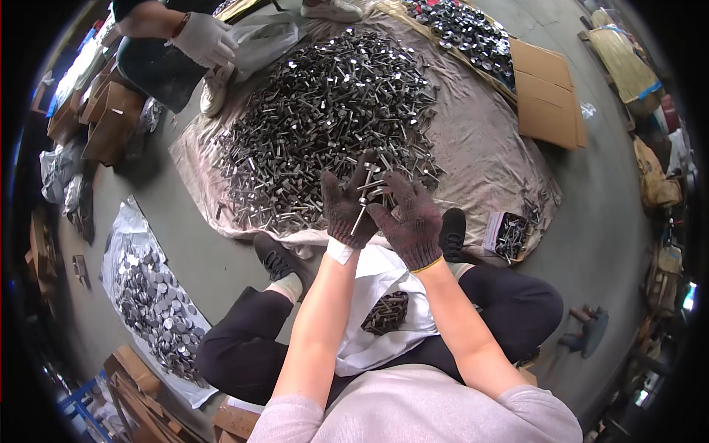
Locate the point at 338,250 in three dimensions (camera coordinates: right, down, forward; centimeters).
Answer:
(-3.1, 4.2, 36.5)

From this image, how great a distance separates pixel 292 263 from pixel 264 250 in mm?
94

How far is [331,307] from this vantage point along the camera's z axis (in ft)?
1.093

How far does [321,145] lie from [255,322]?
18.17 inches

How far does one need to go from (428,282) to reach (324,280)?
0.161m

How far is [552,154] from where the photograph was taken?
64.1 centimetres

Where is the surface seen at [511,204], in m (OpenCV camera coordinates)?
(0.549, -0.075, 0.673)

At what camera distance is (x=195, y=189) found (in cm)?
64.4

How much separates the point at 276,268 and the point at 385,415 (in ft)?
1.611

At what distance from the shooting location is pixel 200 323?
663 mm

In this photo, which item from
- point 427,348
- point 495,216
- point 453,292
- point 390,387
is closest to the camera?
point 390,387

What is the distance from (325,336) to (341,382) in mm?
126

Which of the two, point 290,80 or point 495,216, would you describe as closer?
point 290,80

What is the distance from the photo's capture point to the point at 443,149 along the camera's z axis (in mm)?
658

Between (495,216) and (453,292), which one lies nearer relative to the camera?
(453,292)

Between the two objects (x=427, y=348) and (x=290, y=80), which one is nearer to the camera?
(x=427, y=348)

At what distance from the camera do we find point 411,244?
0.303 metres

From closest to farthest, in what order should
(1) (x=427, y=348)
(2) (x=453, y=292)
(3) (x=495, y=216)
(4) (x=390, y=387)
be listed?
(4) (x=390, y=387) < (2) (x=453, y=292) < (1) (x=427, y=348) < (3) (x=495, y=216)

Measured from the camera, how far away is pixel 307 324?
313 millimetres

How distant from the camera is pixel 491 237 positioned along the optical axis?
0.634m

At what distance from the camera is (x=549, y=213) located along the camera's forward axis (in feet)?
2.236

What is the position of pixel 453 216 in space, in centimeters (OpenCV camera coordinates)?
(28.0, -2.6, 62.2)

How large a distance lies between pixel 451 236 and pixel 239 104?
2.729ft
